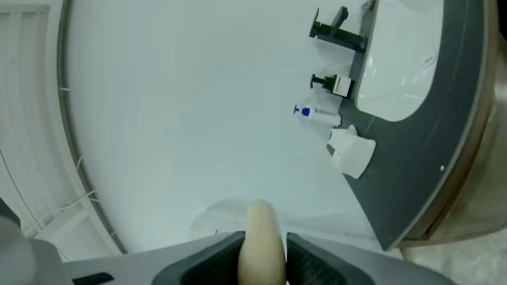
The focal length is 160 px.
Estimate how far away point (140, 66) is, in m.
0.58
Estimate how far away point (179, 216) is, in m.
1.00
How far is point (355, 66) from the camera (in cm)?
44.5
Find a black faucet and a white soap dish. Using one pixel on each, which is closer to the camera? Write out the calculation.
Black faucet: at (335, 26), depth ≈ 36.5 cm
White soap dish: at (350, 152), depth ≈ 30.9 cm
Depths: 30.9 < 36.5
Closer: white soap dish
